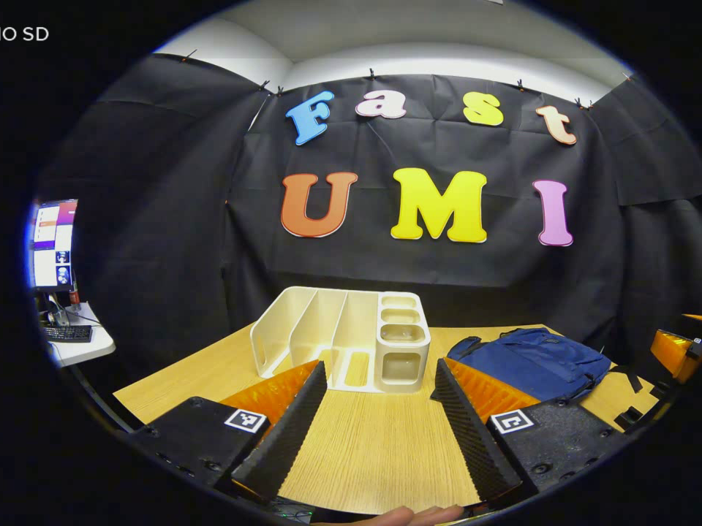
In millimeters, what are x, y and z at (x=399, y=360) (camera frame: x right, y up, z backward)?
(87, -212, -403)

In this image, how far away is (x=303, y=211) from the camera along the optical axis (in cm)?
88.8

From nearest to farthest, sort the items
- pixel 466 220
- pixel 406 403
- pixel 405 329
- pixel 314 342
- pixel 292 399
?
pixel 292 399 → pixel 406 403 → pixel 405 329 → pixel 314 342 → pixel 466 220

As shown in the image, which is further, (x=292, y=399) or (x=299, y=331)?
(x=299, y=331)

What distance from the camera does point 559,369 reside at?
317mm

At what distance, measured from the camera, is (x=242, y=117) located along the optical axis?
2.988ft

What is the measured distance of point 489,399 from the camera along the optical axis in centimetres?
7.8

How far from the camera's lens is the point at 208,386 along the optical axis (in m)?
0.36

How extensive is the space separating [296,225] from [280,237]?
84 mm

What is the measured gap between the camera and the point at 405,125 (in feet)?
2.73

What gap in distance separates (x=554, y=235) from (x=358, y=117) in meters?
1.01

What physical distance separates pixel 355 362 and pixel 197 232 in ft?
2.79

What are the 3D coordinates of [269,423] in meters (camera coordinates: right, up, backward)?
(-0.036, -0.070, -0.068)

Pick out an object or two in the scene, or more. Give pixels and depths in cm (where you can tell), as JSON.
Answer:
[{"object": "schoolbag", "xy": [535, 361], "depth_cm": 37.9}, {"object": "monitor", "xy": [53, 234]}, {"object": "white bookshelf organiser", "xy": [345, 347], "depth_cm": 61.6}]

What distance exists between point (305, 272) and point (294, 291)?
0.26 metres

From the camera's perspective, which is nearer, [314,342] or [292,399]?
[292,399]

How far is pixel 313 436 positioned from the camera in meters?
0.27

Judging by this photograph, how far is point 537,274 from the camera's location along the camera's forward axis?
0.69 meters
